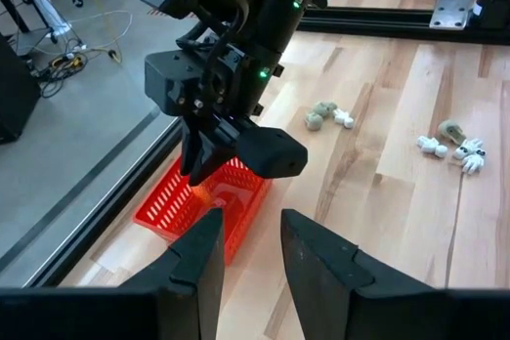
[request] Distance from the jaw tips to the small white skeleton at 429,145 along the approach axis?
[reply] Something like 0.27 metres.
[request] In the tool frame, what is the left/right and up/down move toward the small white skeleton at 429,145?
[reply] It's 0.24 metres right and 0.05 metres down.
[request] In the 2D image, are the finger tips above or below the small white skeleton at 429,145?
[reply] The finger tips appear below the small white skeleton at 429,145 in the 2D image.
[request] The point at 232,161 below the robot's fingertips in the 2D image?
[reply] No.
